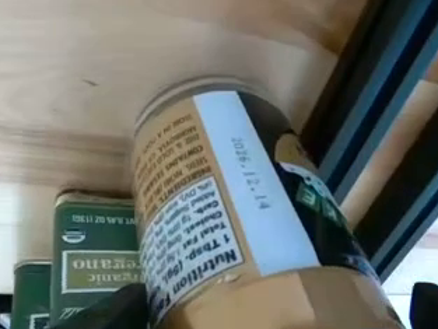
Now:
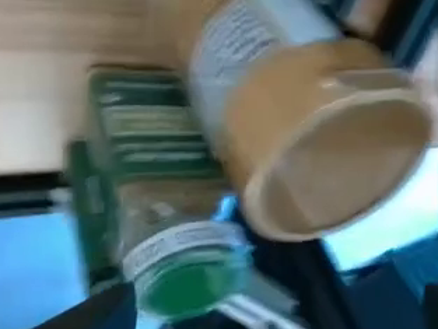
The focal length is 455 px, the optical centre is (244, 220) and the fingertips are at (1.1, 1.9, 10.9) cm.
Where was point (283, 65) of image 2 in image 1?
[240, 306]
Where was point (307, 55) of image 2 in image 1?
[270, 295]
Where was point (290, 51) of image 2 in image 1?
[251, 284]
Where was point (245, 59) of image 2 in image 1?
[200, 271]
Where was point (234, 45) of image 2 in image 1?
[191, 246]
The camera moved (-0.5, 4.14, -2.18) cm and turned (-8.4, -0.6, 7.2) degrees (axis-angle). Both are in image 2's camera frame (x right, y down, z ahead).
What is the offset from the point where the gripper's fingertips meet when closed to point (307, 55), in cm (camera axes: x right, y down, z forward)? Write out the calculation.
Match in image 1: (270, 295)
Lens distortion: small
Without the rotation = (270, 295) rotated by (8.4, 0.6, -7.2) degrees = (279, 224)
Disparity in y = 224 - 55 = 169 px
Pixels from centre = 224 - 220 = 4 px
Depth = (focal length · move down - pixels from centre · move ahead) / disparity = (455 · 4.14 - 4 · (-2.18)) / 169 = (1883.7 - (-8.72)) / 169 = 1892.42 / 169 = 11.2 cm
Right of the camera = (x - centre x) · depth / focal length = (307 - 244) · 11.2 / 455 = 1.6 cm
Down from the camera = (y - centre y) · depth / focal length = (55 - 220) · 11.2 / 455 = -4.1 cm
Offset = (right, down, depth) - fingertips = (1.6, -4.1, 11.2) - (1.1, 1.9, 10.9) = (0.5, -6.0, 0.3) cm
Between the fingers? no
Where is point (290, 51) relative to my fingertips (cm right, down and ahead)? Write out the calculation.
Match in image 1: (251, 284)
Lens distortion: small
Without the rotation = (251, 284) rotated by (8.4, 0.6, -7.2) degrees = (259, 215)
Disparity in y = 215 - 51 = 164 px
Pixels from centre = 215 - 220 = -5 px
Depth = (focal length · move down - pixels from centre · move ahead) / disparity = (455 · 4.14 - (-5) · (-2.18)) / 164 = (1883.7 - 10.9) / 164 = 1872.8 / 164 = 11.4 cm
Right of the camera = (x - centre x) · depth / focal length = (290 - 244) · 11.4 / 455 = 1.2 cm
Down from the camera = (y - centre y) · depth / focal length = (51 - 220) · 11.4 / 455 = -4.2 cm
Offset = (right, down, depth) - fingertips = (1.2, -4.2, 11.4) - (1.1, 1.9, 10.9) = (0.1, -6.1, 0.5) cm
Between the fingers? no
